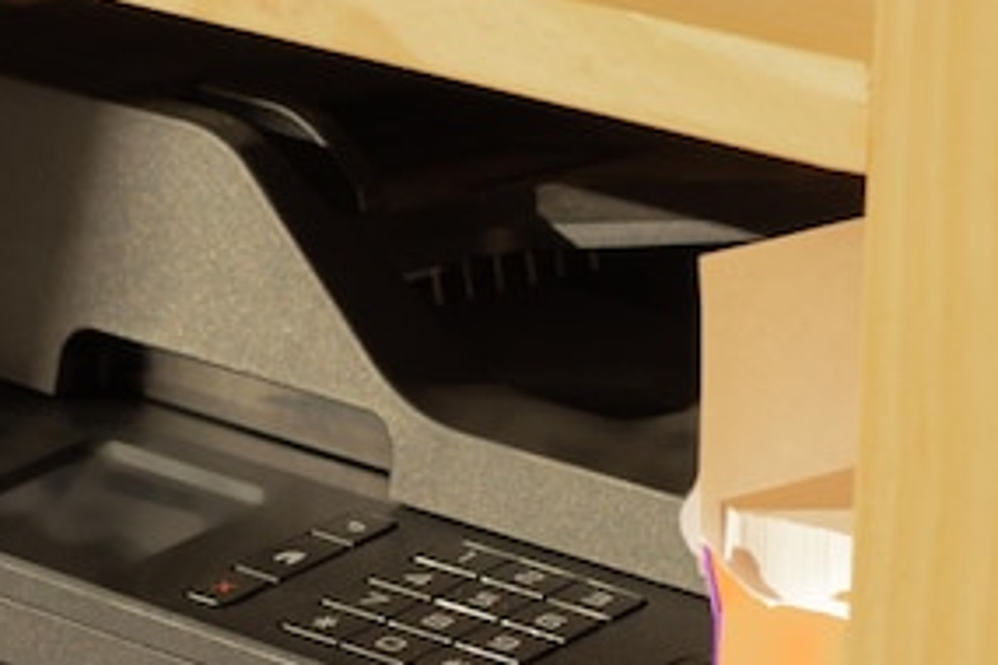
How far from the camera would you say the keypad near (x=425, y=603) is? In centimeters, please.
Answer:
153.2 cm.
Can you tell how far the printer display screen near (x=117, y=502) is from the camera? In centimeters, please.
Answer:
162.4 cm.
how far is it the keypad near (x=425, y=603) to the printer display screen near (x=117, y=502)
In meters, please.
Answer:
0.124 m.
